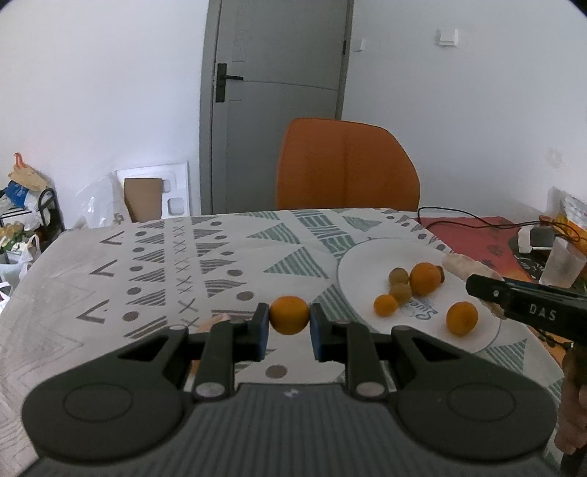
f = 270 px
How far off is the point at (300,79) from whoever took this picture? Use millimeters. 1450
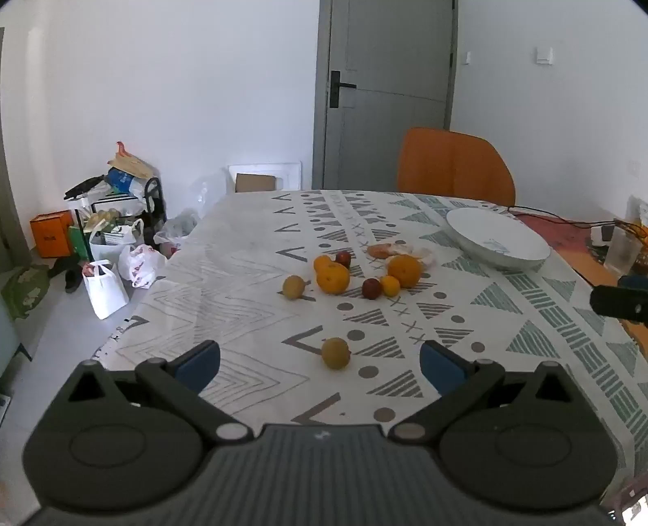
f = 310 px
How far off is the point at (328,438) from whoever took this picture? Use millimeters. 56
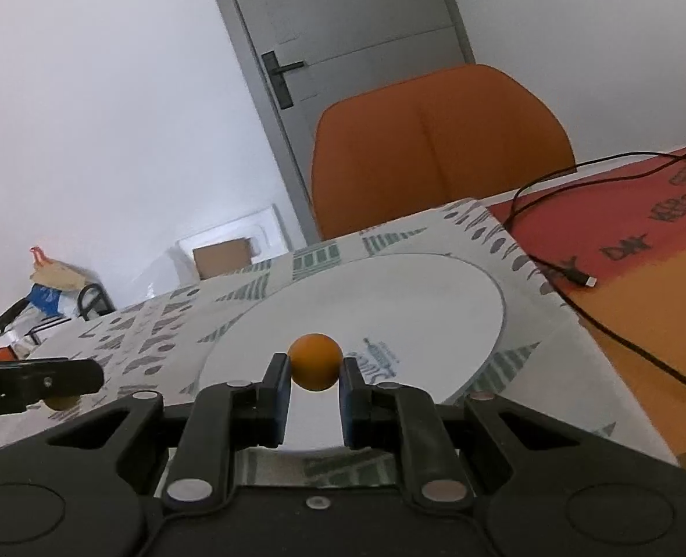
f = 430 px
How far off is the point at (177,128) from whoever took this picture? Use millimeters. 1623
